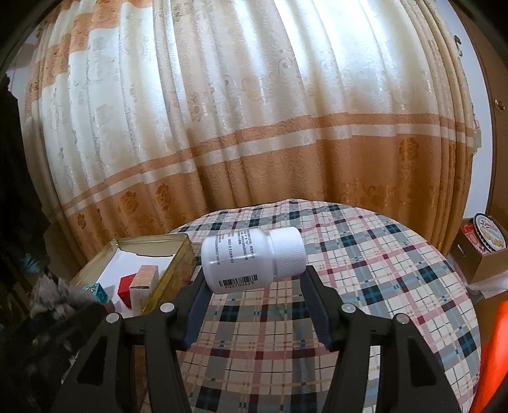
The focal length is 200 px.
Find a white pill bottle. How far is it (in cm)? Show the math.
Pixel: (242, 260)
Edges: (202, 267), (304, 248)
Size in pixels = √((304 − 202)² + (267 − 248)²) = 104 px
Physical size ≈ 5.5 cm
Depth = focal length × physical size ÷ size in pixels = 200 × 5.5 ÷ 104 = 10.6 cm
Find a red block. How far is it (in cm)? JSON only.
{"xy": [124, 294], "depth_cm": 20.7}
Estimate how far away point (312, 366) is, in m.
0.131
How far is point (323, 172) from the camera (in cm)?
45.9
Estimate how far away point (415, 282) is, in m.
0.162
